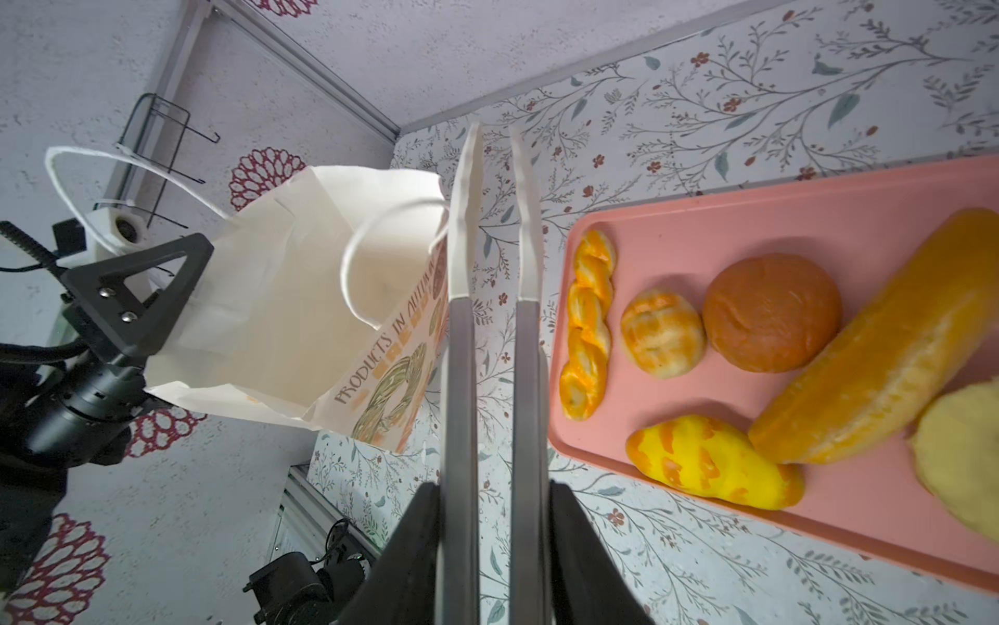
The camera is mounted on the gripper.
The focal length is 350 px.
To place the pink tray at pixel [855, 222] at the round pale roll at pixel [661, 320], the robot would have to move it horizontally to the left in the image.
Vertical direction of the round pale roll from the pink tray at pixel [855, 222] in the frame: down
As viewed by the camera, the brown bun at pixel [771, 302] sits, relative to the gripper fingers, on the right.
